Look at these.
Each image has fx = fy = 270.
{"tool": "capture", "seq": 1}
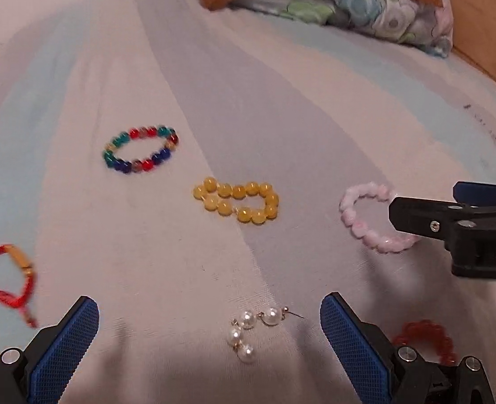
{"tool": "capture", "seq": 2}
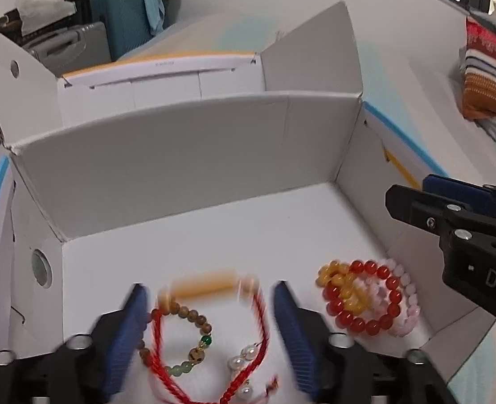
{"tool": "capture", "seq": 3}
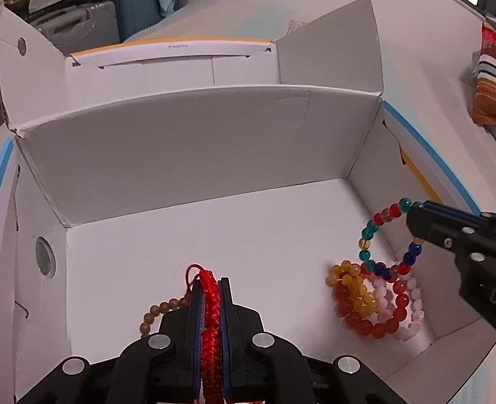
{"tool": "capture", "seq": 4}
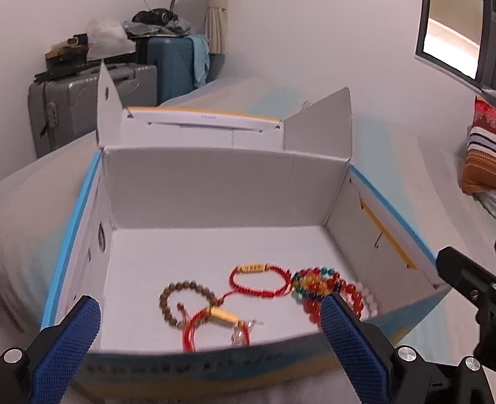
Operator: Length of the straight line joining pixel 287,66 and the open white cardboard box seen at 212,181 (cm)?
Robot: 116.8 centimetres.
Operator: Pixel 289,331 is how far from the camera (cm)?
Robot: 26.6 centimetres.
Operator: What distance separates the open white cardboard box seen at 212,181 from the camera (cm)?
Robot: 33.7 centimetres.
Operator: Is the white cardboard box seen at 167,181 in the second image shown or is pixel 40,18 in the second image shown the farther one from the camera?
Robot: Pixel 40,18 in the second image shown.
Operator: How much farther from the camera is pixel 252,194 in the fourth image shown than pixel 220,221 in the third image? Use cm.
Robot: 10.6 centimetres.
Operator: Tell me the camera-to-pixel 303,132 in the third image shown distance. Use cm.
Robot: 25.0 centimetres.
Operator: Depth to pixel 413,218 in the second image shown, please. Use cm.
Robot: 11.8 centimetres.
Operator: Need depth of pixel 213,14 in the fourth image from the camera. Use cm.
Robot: 109.4 centimetres.
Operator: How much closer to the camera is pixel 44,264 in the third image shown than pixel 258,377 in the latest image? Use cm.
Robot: 2.5 centimetres.
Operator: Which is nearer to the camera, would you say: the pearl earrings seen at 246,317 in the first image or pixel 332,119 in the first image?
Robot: The pearl earrings seen at 246,317 in the first image.
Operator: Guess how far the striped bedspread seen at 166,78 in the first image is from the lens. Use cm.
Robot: 32.6 centimetres.
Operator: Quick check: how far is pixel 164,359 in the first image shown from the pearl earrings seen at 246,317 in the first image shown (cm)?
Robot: 5.2 centimetres.
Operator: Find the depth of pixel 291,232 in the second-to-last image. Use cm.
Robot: 26.3 centimetres.
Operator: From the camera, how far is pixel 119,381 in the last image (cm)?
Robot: 13.8 centimetres.
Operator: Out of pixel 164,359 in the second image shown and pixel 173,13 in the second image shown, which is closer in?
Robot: Pixel 164,359 in the second image shown.
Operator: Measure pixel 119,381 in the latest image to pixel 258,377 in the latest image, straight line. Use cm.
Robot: 10.7 centimetres.
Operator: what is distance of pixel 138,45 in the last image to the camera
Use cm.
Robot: 90.0 centimetres.
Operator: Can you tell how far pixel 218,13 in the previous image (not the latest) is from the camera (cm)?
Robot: 86.4 centimetres.
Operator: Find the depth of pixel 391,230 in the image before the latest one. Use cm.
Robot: 26.9 centimetres.
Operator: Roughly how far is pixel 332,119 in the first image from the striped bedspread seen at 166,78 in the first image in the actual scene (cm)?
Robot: 21.5 centimetres.
